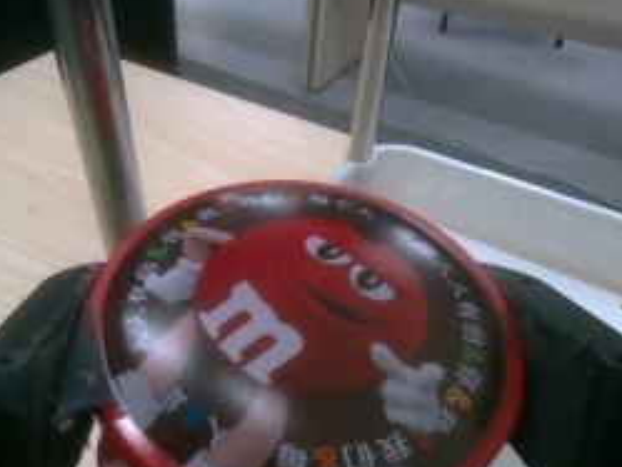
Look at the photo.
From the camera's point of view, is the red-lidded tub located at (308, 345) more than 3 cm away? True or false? true
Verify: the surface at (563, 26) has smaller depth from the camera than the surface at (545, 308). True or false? false
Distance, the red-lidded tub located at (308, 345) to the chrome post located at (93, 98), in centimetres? approximately 6.7 cm
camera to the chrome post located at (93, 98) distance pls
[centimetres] approximately 10.5 cm
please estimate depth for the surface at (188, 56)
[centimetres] approximately 179.9 cm
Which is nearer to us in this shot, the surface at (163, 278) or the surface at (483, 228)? the surface at (163, 278)
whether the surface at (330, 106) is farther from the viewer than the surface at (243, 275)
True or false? true
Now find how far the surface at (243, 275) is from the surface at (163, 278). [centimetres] approximately 1.3 cm
